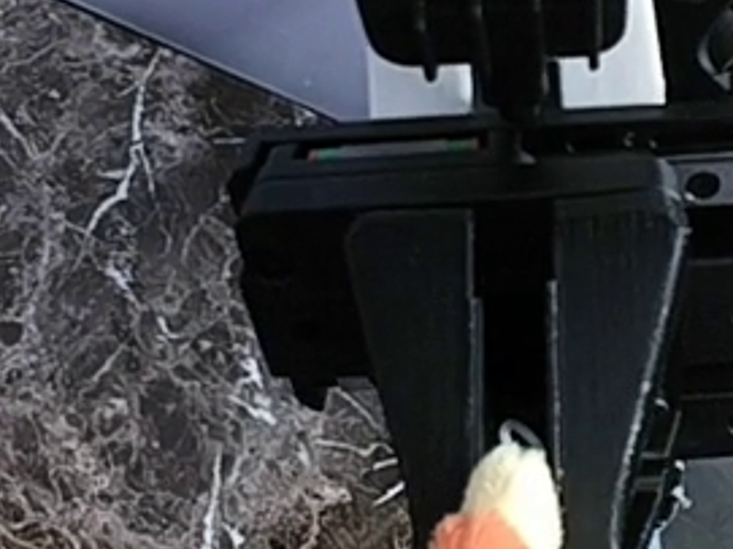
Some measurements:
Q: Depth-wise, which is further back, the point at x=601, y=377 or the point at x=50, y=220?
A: the point at x=50, y=220
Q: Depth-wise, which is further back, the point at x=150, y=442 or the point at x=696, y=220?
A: the point at x=150, y=442
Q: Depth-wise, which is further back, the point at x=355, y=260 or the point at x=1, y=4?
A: the point at x=1, y=4
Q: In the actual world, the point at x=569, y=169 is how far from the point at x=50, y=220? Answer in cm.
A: about 43.1 cm
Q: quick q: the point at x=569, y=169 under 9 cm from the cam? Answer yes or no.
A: no
